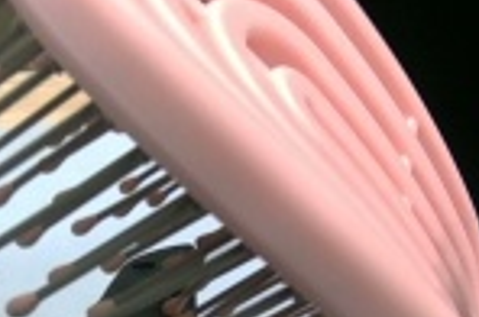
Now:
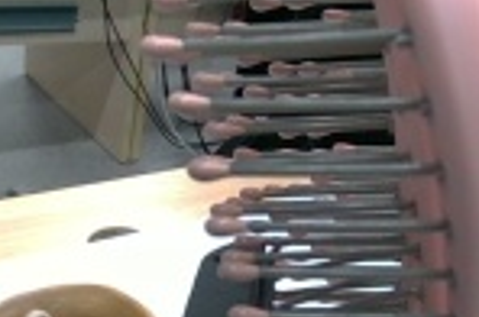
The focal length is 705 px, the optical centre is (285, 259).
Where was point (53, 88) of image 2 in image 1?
out of view
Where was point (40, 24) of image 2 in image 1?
out of view
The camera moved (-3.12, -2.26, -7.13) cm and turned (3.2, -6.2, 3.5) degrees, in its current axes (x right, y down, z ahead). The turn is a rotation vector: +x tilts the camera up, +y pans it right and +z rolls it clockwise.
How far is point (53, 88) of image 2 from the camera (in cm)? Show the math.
Same point in image 1: out of view, so can't triangulate
Depth by eye ≈ 199.8 cm
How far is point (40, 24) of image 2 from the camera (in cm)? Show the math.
Same point in image 1: out of view, so can't triangulate
Depth by eye ≈ 148.0 cm
